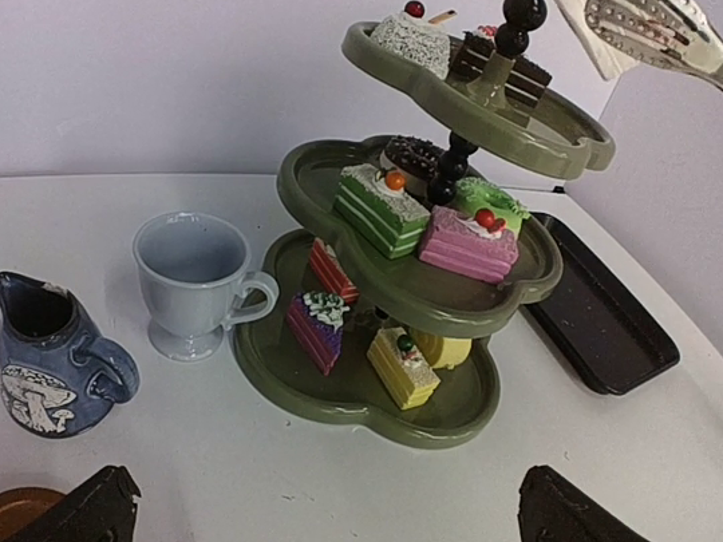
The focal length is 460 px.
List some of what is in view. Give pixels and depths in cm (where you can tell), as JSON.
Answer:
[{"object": "small blue cup", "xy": [50, 353], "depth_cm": 22.8}, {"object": "white cup", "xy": [192, 279]}]

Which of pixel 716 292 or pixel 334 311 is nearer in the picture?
pixel 334 311

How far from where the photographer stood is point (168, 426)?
0.298 m

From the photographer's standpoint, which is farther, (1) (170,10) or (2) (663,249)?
(2) (663,249)

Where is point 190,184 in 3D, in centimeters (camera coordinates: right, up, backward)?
(-21.5, 11.0, -54.2)

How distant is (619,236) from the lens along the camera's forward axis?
879 mm

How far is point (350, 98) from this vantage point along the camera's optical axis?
60.8 cm

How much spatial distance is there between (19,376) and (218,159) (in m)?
0.422

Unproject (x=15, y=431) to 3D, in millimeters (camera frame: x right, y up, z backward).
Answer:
(-242, -116, -244)

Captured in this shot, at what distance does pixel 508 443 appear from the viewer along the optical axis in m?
0.381

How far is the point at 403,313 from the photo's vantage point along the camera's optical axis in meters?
0.270

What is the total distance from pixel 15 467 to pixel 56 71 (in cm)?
42.3

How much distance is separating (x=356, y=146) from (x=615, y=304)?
49.6 cm

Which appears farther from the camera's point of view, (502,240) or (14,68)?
(14,68)

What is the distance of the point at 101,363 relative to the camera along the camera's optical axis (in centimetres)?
24.3

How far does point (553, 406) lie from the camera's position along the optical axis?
0.434 m

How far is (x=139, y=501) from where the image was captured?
248mm

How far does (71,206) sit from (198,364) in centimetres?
26.0
